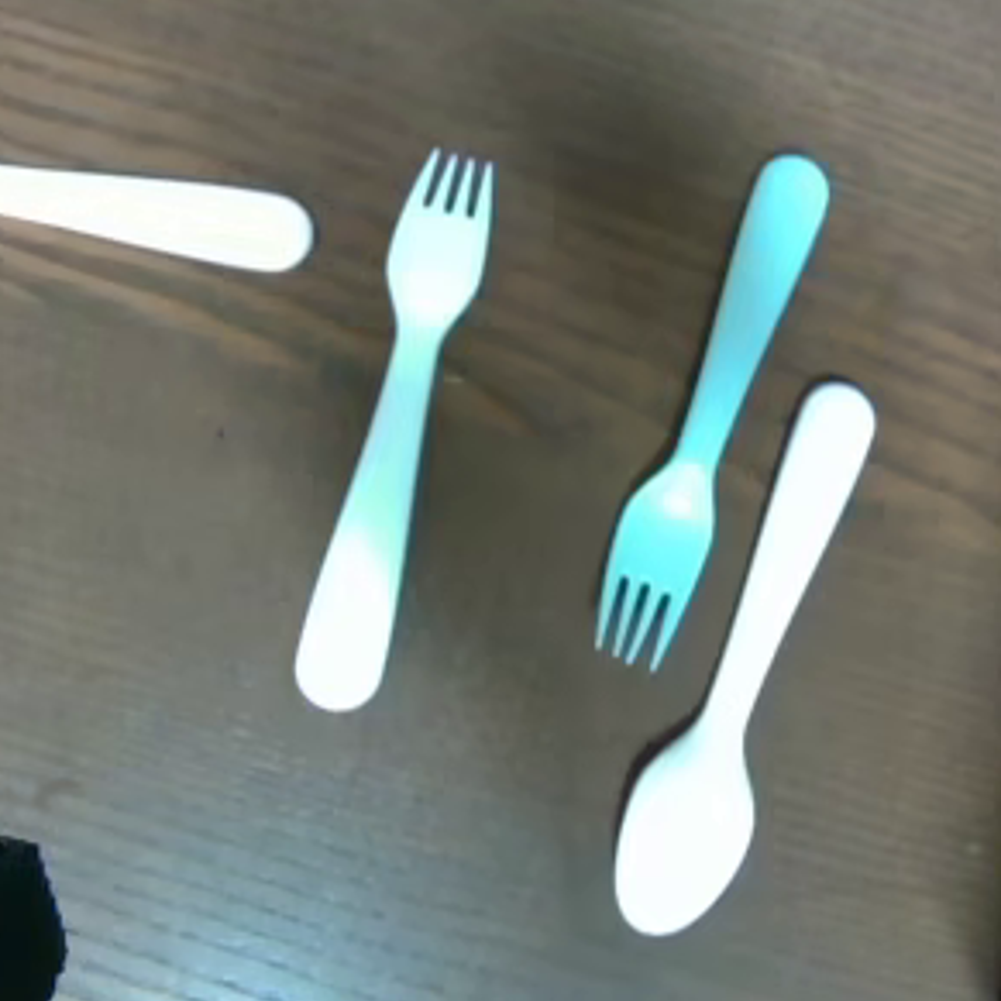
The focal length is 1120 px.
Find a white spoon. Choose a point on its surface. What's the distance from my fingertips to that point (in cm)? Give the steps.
Where the fingertips would meet: at (551, 902), depth ≈ 9.5 cm
White spoon: at (686, 816), depth ≈ 29.3 cm
Ahead = object depth − fingertip depth = 29.3 − 9.5 = 19.8 cm
Right of the fingertips ≈ 3.3 cm
Down from the fingertips ≈ 4.8 cm
Straight-line distance = √(ahead² + right² + down²) = √(19.8² + 3.3² + 4.8²) = 20.6 cm
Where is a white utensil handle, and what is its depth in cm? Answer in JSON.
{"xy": [235, 228], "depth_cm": 30.8}
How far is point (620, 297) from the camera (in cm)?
32.4
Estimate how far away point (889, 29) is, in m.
0.354
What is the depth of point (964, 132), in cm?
35.0
